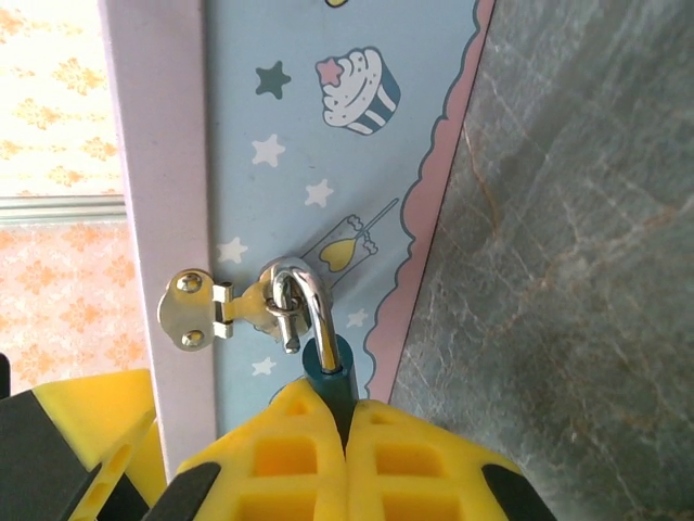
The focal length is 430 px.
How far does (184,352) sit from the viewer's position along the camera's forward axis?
10.8 cm

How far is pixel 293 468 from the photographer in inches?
2.85

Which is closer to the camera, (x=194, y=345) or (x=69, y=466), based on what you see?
(x=194, y=345)

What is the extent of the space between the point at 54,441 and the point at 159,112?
11.7cm

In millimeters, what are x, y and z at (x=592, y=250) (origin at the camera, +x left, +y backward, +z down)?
(-42, -73, -1)

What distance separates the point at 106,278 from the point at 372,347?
28.57 inches

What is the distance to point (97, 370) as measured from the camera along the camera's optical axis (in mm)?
661

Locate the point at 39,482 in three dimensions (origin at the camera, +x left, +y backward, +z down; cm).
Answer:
(9.4, -12.6, 6.8)

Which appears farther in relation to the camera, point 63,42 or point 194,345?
point 63,42

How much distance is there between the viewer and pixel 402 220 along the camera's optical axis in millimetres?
110

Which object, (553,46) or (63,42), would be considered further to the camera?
(63,42)

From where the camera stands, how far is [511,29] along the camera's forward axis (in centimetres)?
8.5

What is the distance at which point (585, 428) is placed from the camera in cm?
7.7

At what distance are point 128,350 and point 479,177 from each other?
72.9cm

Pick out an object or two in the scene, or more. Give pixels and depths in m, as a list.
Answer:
- pastel tin (313, 130): 0.089 m
- brassy hasp (197, 310): 0.099 m
- tiny teal padlock (334, 365): 0.088 m

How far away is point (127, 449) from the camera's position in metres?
0.146

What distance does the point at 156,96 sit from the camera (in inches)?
2.98

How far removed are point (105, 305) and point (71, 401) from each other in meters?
0.646
